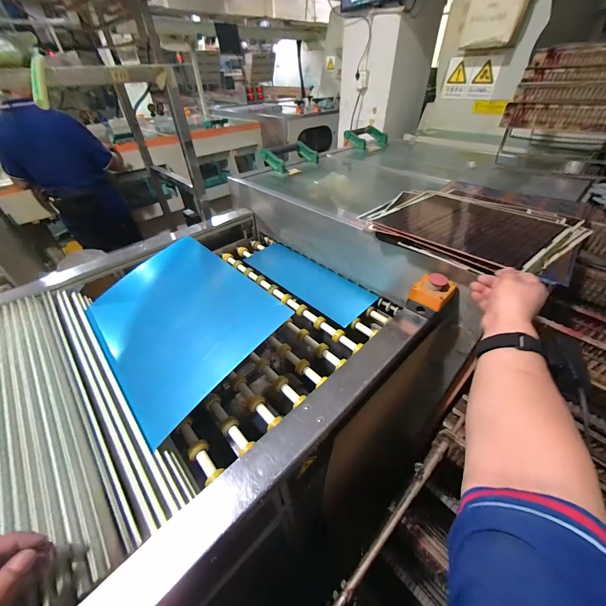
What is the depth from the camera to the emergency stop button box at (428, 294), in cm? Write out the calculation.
Opposite edges: (445, 275), (415, 312)
Physical size parallel to the image plane ≈ 10.6 cm
Apparent size = √((445 - 415)² + (312 - 275)²) = 48 px
Focal length ≈ 260 px
Distance = focal length · physical size / apparent size = 260 · 10.6 / 48 = 57.4 cm
